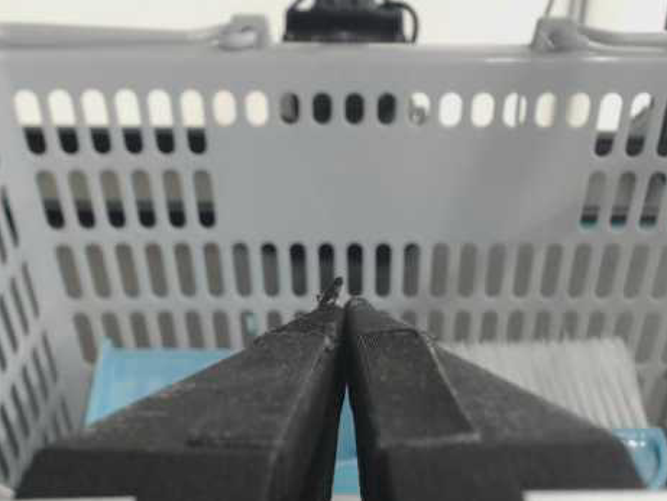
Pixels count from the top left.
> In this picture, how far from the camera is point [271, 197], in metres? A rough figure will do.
About 0.43 metres.
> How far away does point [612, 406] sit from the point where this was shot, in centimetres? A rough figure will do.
Around 47 centimetres.
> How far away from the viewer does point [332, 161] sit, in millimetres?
Point [332, 161] sits about 425 millimetres away.
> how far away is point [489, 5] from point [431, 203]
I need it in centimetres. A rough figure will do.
Roughly 65 centimetres.
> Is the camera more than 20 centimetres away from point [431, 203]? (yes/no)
Yes
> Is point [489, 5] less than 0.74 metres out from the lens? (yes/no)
No
